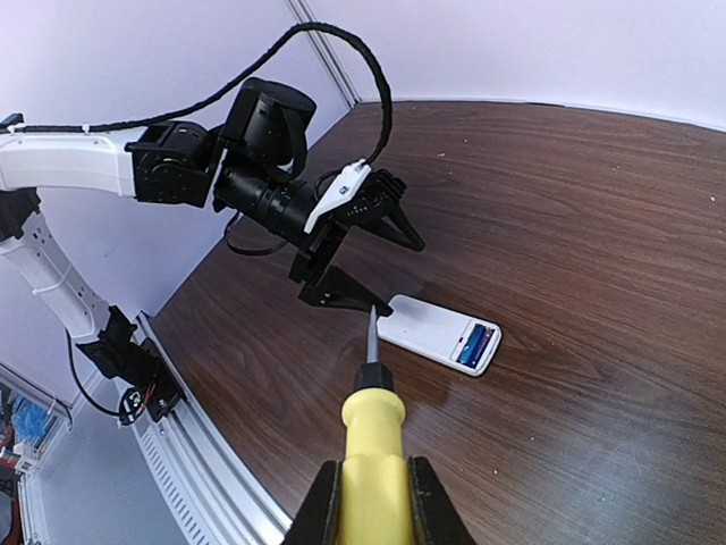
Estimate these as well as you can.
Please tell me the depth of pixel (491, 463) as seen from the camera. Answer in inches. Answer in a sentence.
Pixel (491, 463) sits 11.4in from the camera.

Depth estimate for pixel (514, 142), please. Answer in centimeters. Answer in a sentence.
Measured from the camera, pixel (514, 142) is 54.3cm away.

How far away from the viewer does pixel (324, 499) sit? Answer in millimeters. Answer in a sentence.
The estimated depth of pixel (324, 499) from the camera is 70mm.

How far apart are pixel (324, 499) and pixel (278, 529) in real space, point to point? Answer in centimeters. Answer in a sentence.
Pixel (324, 499) and pixel (278, 529) are 34.3cm apart.

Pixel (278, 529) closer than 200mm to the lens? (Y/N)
N

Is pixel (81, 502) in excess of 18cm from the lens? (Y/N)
Y

